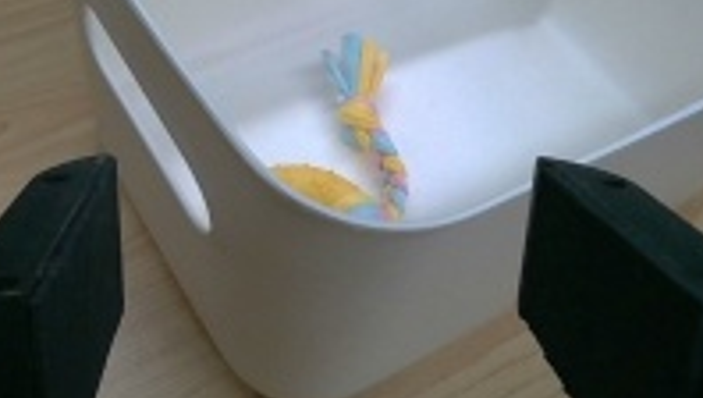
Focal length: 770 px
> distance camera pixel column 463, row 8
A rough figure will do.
40 cm
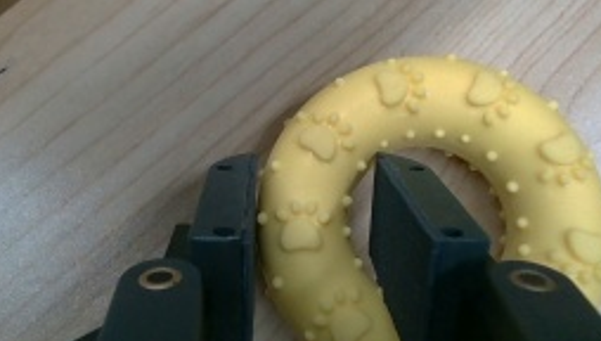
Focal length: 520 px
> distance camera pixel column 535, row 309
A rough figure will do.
6 cm
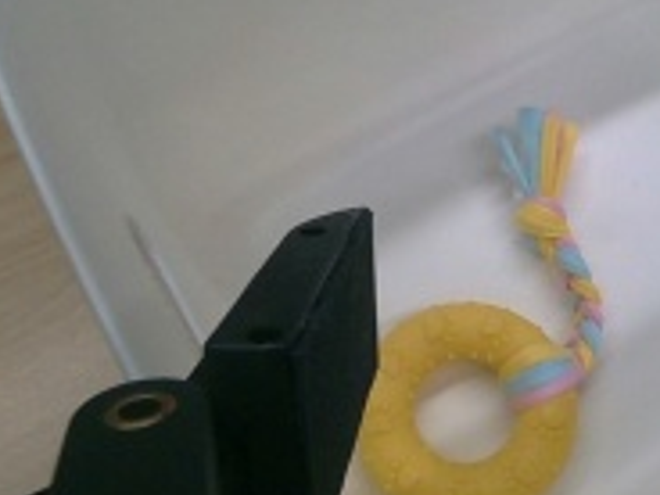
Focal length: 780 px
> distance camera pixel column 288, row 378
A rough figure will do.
8 cm
